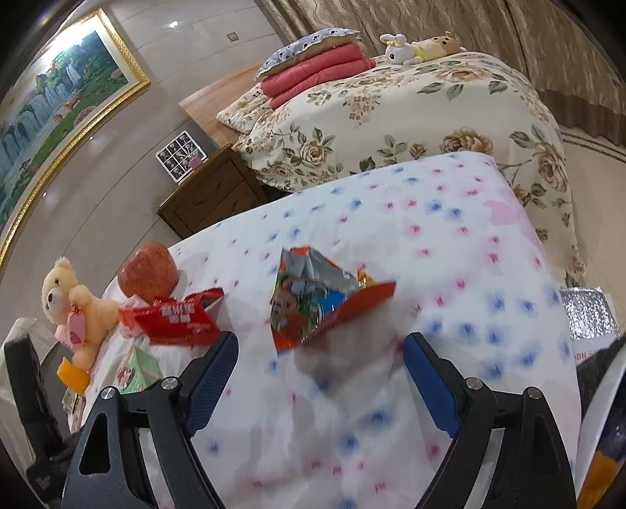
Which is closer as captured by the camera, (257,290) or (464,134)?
(257,290)

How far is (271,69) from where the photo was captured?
906 millimetres

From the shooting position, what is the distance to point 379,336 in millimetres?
124

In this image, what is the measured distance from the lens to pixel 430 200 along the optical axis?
16.8cm

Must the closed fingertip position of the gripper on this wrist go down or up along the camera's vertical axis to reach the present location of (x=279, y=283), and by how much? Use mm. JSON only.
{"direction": "up", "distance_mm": 29}

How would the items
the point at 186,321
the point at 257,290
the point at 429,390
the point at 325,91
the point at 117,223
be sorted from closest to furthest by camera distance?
the point at 429,390
the point at 186,321
the point at 257,290
the point at 325,91
the point at 117,223

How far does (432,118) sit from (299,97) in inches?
25.50

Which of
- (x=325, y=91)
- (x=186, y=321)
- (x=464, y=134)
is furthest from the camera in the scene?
(x=325, y=91)

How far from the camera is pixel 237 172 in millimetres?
1200

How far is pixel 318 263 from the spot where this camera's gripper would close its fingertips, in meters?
0.04

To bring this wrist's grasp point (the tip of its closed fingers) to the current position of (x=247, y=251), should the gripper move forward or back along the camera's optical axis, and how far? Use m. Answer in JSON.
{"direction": "forward", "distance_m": 0.118}

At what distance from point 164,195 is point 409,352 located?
5.375ft

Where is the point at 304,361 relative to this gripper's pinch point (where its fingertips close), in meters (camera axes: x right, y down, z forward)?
(-0.009, 0.018, 0.006)

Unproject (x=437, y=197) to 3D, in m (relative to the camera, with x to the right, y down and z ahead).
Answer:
(0.093, -0.056, 0.167)

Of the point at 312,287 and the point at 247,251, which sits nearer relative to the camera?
the point at 312,287

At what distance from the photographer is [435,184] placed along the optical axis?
0.18 meters

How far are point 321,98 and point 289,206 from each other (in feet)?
2.63

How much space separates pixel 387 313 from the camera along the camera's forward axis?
0.426 ft

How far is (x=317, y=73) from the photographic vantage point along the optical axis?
2.877ft

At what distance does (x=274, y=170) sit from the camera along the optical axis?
1133 mm

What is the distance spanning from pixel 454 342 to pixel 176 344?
20.2cm

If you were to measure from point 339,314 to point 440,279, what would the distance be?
6.2 cm

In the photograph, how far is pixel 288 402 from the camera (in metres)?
0.12

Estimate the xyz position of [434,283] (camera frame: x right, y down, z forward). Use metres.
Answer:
(0.066, 0.008, 0.126)

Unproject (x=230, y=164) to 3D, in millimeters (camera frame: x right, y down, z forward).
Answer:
(-478, -566, 1159)

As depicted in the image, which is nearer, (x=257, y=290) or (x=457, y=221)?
(x=457, y=221)

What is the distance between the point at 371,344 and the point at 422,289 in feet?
0.14
